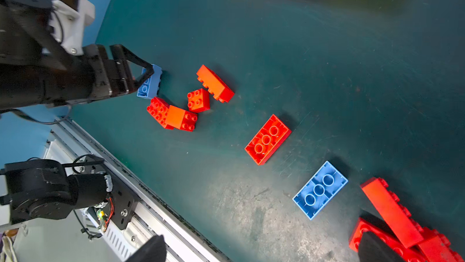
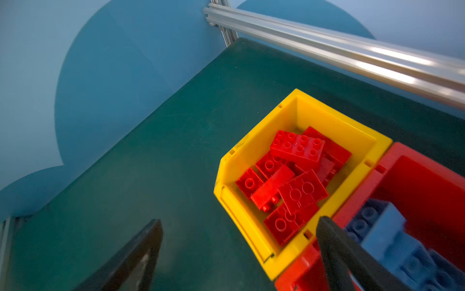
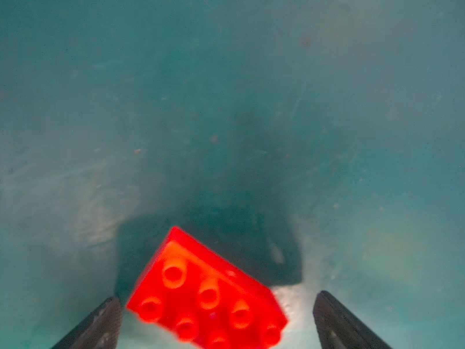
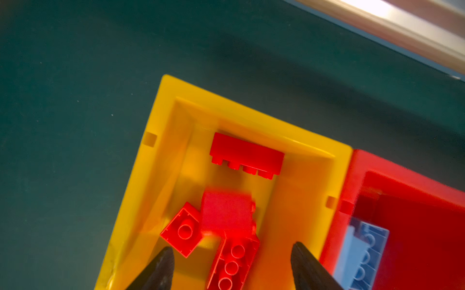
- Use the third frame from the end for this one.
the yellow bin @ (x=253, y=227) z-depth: 19.7 cm
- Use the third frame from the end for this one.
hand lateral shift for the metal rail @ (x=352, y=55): 17.8 cm to the right
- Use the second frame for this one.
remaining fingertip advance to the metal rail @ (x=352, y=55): 19.8 cm
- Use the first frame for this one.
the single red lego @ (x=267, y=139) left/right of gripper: right
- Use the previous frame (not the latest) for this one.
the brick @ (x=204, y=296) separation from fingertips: 1.5 cm
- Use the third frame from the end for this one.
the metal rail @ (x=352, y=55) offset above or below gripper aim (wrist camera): 7.8 cm up
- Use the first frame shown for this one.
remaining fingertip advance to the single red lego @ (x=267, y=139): 19.3 cm
